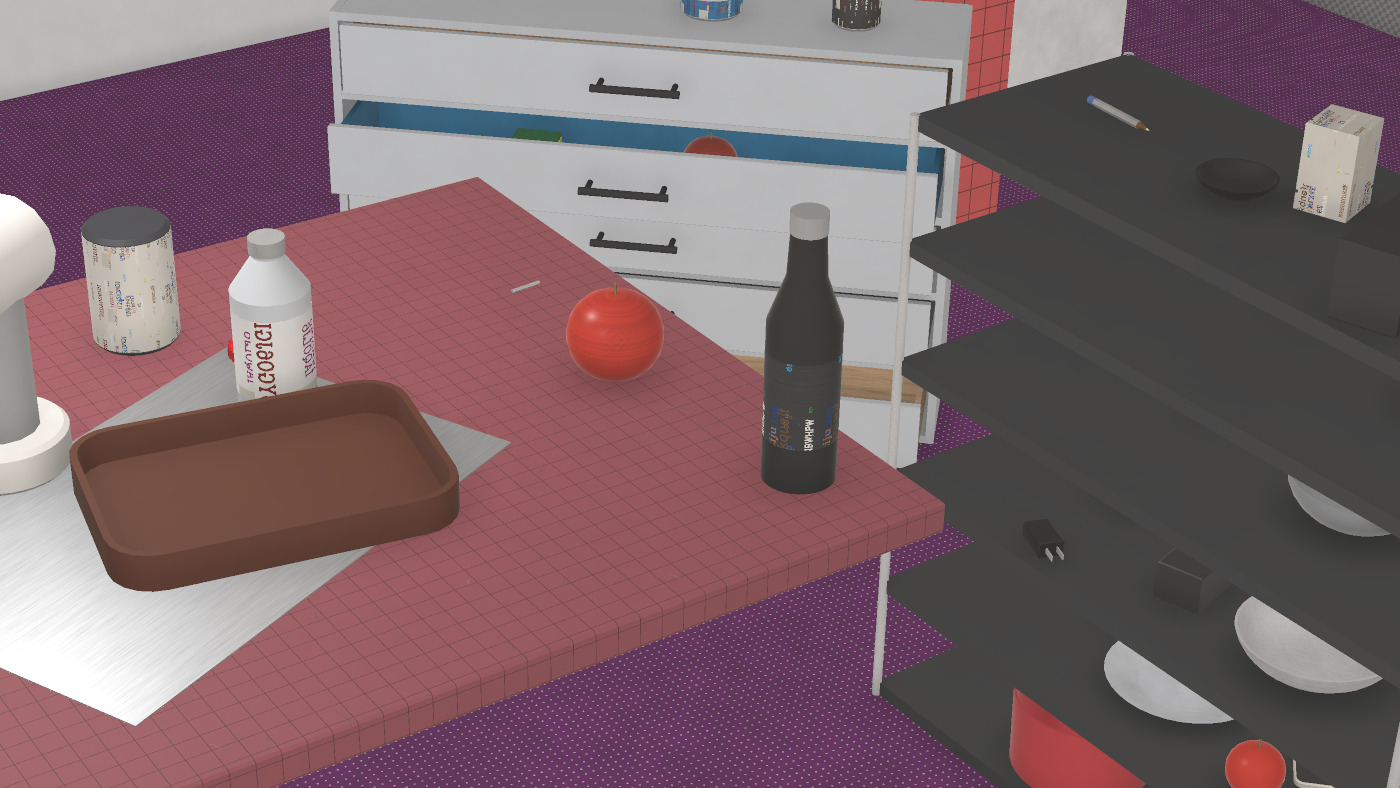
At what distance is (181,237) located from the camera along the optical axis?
4062mm

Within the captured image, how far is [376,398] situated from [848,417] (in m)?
1.49

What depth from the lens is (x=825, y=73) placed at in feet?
10.71

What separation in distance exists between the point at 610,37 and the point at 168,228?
1.31 m

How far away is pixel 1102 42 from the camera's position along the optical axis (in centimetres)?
463.9

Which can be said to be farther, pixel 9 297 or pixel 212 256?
pixel 212 256

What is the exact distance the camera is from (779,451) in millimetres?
1912

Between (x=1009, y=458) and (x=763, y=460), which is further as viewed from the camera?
(x=1009, y=458)

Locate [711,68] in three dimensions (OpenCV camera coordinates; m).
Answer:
(0.015, -0.435, 3.286)

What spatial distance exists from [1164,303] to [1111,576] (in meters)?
0.31

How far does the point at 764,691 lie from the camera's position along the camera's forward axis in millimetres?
3005

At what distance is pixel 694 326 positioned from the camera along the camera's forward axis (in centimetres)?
348.2

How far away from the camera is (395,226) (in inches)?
91.69

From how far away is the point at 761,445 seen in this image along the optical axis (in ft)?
6.36

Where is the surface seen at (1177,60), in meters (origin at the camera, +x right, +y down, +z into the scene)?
(0.938, -0.655, 4.829)

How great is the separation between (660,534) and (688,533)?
21mm

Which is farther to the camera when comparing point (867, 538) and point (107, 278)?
point (107, 278)

